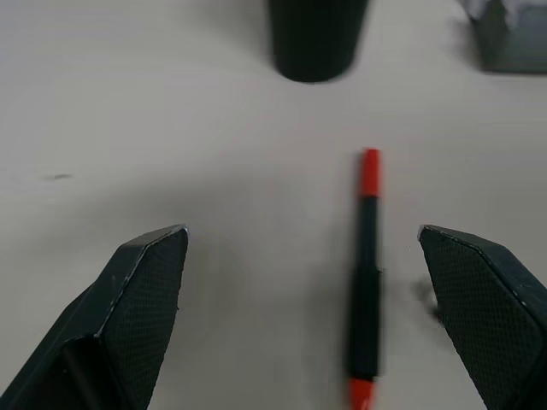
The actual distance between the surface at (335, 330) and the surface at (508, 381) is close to 77 mm.
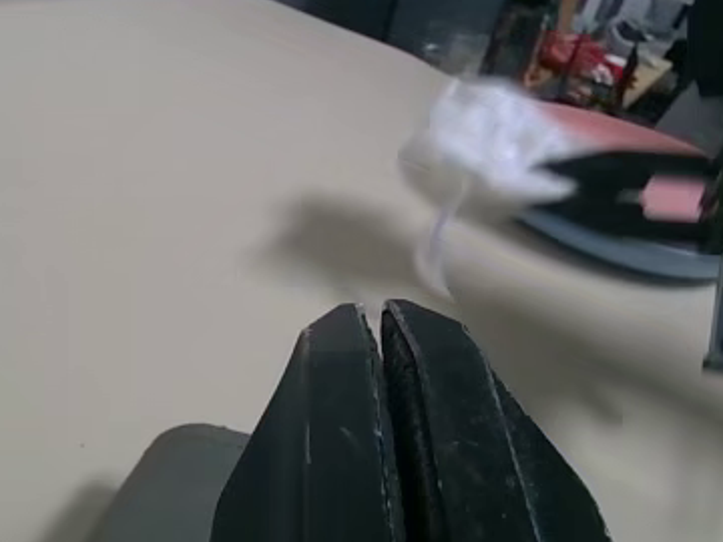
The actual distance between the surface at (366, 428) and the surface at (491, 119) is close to 278 mm.
